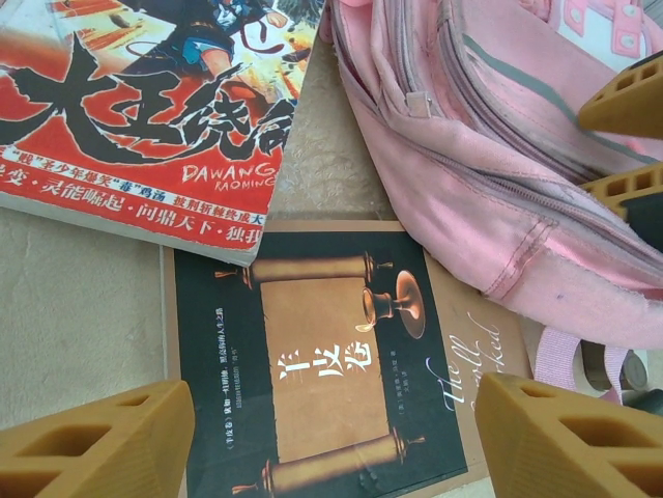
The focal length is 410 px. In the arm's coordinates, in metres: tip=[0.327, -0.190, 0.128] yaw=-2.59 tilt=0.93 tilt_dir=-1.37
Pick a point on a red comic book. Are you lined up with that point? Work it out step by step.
Red comic book: at (155, 104)
Where the gripper would land, going straight down: (237, 403)
Offset right in the picture ≈ -0.055 m
Offset up in the picture ≈ 0.135 m
Picture right, in the arm's axes = (cos(yaw), sin(yaw)) = (cos(-2.59), sin(-2.59)) = (-0.852, -0.524)
Picture up, in the arm's axes = (-sin(yaw), cos(yaw)) = (0.524, -0.852)
Move = offset right · picture right + offset up · picture up = -0.055 · (-0.852, -0.524) + 0.135 · (0.524, -0.852) = (0.118, -0.086) m
New position = tip + move = (0.327, -0.190) + (0.118, -0.086) = (0.445, -0.276) m
Distance to move = √(0.118² + (-0.086)²) = 0.146 m
Lined up (within 0.02 m)? 0.146 ≥ 0.02, so no
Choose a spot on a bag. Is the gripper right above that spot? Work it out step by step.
Bag: at (497, 156)
Where the gripper would land, going straight down: (237, 403)
Offset right in the picture ≈ 0.101 m
Offset up in the picture ≈ 0.113 m
Picture right, in the arm's axes = (cos(yaw), sin(yaw)) = (cos(-2.59), sin(-2.59)) = (-0.852, -0.524)
Picture up, in the arm's axes = (-sin(yaw), cos(yaw)) = (0.524, -0.852)
Move = offset right · picture right + offset up · picture up = 0.101 · (-0.852, -0.524) + 0.113 · (0.524, -0.852) = (-0.027, -0.149) m
New position = tip + move = (0.327, -0.190) + (-0.027, -0.149) = (0.300, -0.339) m
Distance to move = √((-0.027)² + (-0.149)²) = 0.151 m
Lined up (within 0.02 m)? 0.151 ≥ 0.02, so no
